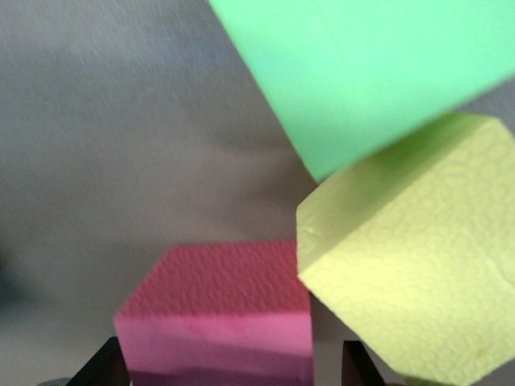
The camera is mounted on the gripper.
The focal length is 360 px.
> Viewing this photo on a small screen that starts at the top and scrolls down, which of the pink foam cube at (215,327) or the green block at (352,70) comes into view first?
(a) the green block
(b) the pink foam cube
a
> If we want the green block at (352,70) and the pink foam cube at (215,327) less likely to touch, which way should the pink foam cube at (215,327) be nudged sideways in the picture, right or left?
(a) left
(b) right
a
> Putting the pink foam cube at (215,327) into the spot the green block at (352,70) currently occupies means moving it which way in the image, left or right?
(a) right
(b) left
a
